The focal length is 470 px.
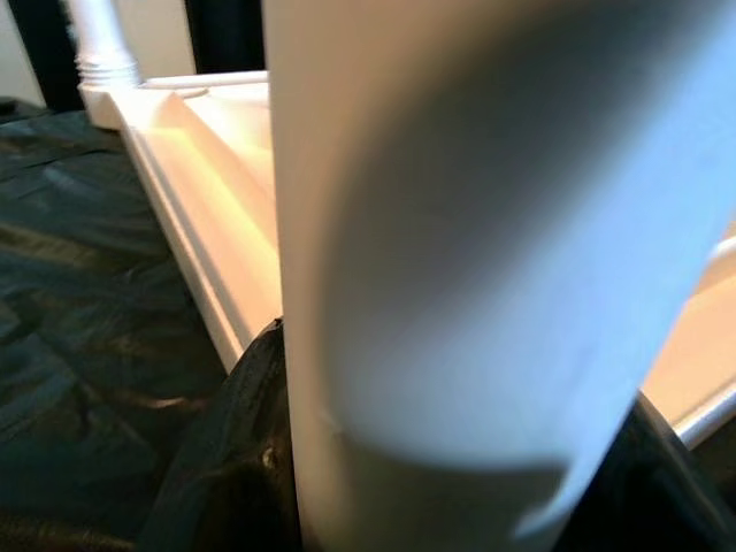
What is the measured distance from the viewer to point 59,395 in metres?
0.157

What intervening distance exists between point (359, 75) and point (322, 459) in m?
0.045

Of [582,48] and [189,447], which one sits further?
[189,447]

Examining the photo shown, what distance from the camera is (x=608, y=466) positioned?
0.060 meters

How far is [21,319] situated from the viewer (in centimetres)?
18.7

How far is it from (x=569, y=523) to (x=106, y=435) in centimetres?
13.9

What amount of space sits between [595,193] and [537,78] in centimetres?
1.3

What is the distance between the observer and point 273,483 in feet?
0.198

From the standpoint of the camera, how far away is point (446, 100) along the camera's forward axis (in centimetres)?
4.4

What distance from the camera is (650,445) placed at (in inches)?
2.34

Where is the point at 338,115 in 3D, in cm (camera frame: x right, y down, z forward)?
(-0.3, -1.6, 4.8)

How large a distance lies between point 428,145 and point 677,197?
2.7cm

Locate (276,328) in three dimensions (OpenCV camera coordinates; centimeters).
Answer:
(-1.5, 1.0, 7.9)

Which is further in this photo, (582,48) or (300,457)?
(300,457)

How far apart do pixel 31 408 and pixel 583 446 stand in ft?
0.550

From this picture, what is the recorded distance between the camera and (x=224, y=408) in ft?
0.211

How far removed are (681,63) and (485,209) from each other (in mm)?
21

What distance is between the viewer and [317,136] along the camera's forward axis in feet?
0.166

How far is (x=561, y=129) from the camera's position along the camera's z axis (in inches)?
1.76

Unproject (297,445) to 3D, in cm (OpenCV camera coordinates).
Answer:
(-0.9, 2.3, 6.2)
